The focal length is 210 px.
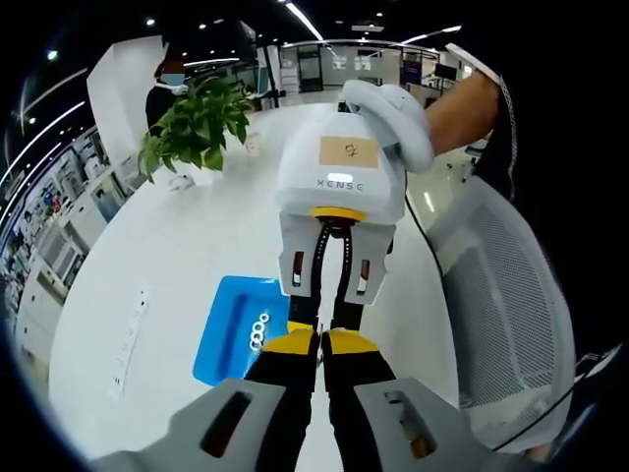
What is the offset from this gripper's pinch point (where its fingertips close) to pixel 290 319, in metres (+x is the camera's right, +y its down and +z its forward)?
(-0.026, 0.006, 0.039)

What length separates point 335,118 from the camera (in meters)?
0.090

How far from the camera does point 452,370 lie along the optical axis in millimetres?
206

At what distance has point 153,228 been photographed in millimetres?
492

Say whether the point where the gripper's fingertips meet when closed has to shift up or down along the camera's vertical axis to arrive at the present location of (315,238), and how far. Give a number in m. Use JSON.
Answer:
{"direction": "up", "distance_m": 0.058}

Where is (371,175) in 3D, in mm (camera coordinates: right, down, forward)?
(22, -26, 83)

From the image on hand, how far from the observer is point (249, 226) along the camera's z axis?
1.484ft

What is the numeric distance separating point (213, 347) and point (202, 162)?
1.584 ft

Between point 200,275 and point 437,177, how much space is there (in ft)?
7.523

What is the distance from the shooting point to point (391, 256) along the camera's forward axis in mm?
363

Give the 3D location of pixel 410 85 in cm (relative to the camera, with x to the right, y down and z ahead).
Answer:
(216.3, -359.6, 357.0)

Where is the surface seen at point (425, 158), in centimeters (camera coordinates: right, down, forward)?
(5.3, -3.9, 8.8)

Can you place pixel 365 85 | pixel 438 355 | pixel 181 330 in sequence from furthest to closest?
1. pixel 181 330
2. pixel 438 355
3. pixel 365 85

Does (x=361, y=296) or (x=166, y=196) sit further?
(x=166, y=196)

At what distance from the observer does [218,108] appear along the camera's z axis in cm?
45.7

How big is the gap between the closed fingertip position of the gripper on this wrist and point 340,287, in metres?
0.048

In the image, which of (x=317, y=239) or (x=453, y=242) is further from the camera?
(x=453, y=242)

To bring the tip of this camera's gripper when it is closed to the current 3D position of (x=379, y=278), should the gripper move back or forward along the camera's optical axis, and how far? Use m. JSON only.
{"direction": "forward", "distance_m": 0.034}

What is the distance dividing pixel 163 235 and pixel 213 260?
23.3cm

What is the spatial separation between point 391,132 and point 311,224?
8.5 centimetres

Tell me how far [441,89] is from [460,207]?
206.98 inches

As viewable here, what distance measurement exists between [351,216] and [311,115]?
1.278m

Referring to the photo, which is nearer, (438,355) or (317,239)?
(317,239)

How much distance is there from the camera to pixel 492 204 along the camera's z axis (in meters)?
0.250

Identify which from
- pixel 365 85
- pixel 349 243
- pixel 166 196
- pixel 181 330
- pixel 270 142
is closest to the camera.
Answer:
pixel 365 85

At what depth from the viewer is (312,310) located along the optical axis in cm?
15.5

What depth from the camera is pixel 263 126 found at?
1054mm
